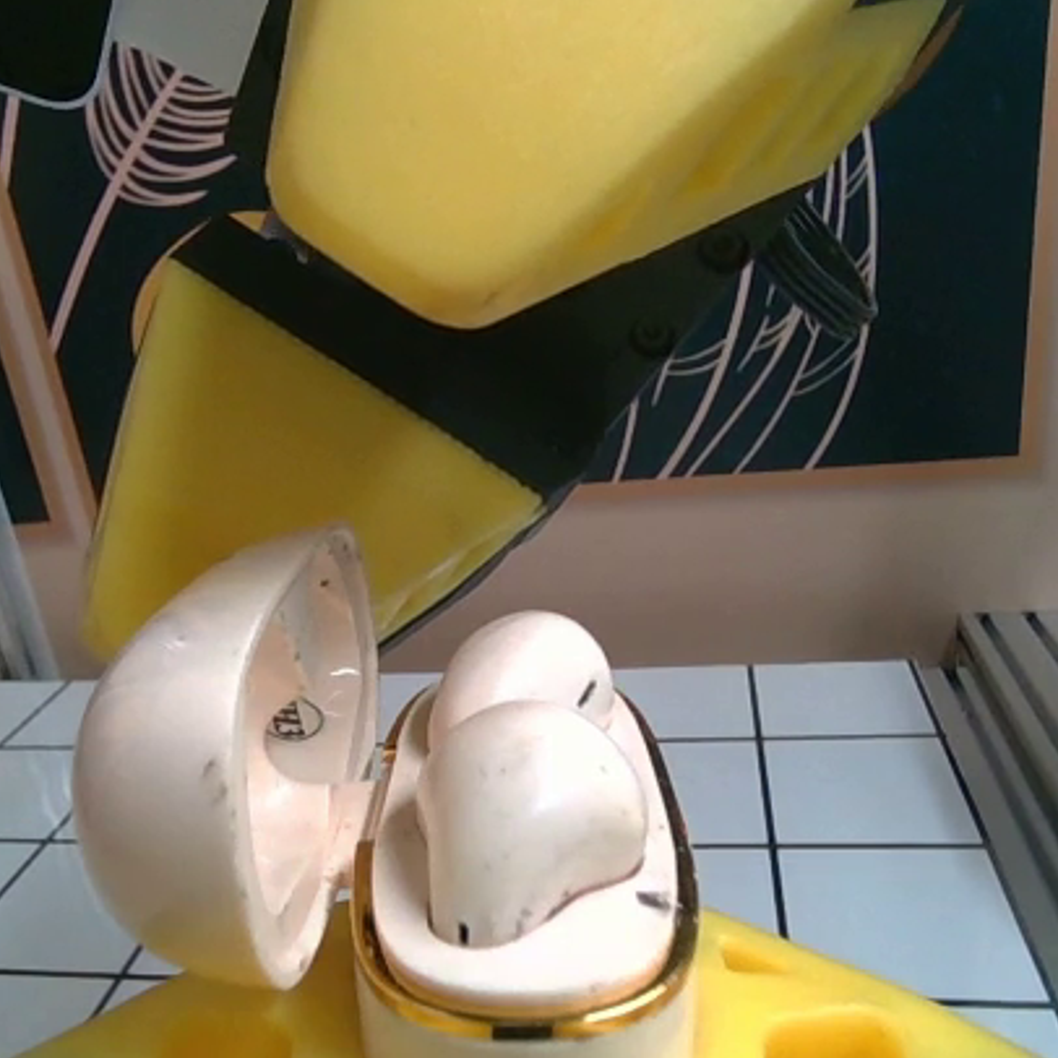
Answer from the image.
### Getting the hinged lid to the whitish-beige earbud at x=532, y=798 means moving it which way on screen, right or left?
right

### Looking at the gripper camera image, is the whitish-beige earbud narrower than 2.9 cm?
yes

